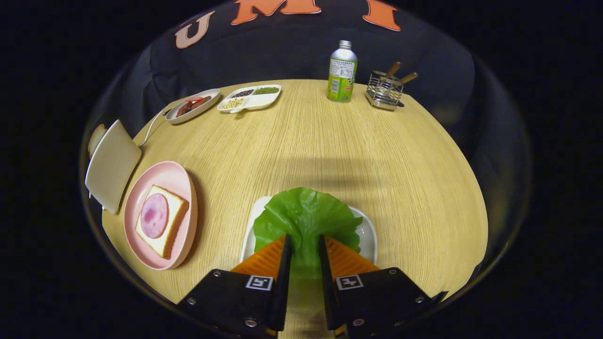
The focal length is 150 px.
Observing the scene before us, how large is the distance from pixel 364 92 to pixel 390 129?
197 millimetres

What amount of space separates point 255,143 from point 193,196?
14.4 centimetres

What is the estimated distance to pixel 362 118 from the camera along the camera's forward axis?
290 millimetres

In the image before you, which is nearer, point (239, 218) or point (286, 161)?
point (239, 218)

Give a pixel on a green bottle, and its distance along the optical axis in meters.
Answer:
(342,71), 0.246 meters

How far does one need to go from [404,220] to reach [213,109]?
52.3 centimetres

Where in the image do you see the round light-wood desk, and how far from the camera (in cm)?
(330,150), 23.8 cm

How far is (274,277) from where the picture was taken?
0.073m

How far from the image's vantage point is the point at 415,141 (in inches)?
10.13

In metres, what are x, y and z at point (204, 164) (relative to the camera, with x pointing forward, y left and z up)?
(0.230, 0.178, 0.022)

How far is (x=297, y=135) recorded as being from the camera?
26.1 centimetres

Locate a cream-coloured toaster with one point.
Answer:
(112, 164)

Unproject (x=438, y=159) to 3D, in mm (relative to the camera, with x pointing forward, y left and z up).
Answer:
(228, -270, 37)

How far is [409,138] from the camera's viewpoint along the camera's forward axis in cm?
26.2

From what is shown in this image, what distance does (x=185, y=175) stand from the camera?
0.172 meters

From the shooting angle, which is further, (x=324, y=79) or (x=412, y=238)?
(x=324, y=79)

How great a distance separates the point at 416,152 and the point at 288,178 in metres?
0.242

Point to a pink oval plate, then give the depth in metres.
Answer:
(176,176), 0.191 metres

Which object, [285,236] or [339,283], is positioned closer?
[339,283]

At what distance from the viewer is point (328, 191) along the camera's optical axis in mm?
194

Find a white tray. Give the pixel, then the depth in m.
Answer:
(367, 233), 0.146 m

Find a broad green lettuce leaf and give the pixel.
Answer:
(304,216)

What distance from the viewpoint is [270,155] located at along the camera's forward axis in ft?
0.769
